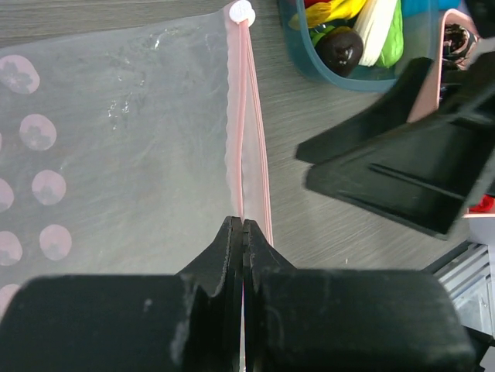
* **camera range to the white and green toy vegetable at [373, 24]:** 39.2 cm
